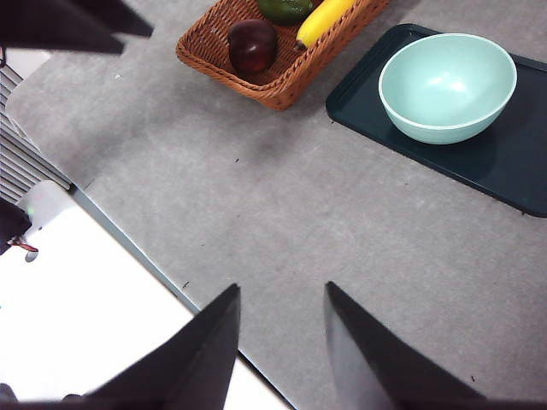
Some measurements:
Query: What's the z-distance of pixel (187, 358) from the camera, in millimeters? Roughly is fine. Return JSON.
Result: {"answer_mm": 79}
Query: Give me the direct distance from pixel (279, 94) to pixel (396, 281). I need it in millimeters. Roughly is fine. Return JSON.
Result: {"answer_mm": 228}
Query: Work out how far pixel (110, 83) is from the camera's viewpoint. I need it in millimeters. Roughly is fine. Return JSON.
Result: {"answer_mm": 614}
Query: Along the viewing direction, how far away is pixel (279, 94), in millimeters? Roughly is fine. Return JSON.
Result: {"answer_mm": 418}
Query: Depth to pixel (161, 248), please. I need it in millimeters. Roughly is fine. Return JSON.
Result: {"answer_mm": 434}
Query: Give me the range from the camera to pixel (529, 90). I need it in millimeters. Roughly is fine. Return JSON.
Result: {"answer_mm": 397}
Query: Need depth of pixel (396, 281) from the camera. I need it in millimeters. Roughly is fine. Return JSON.
Result: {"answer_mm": 345}
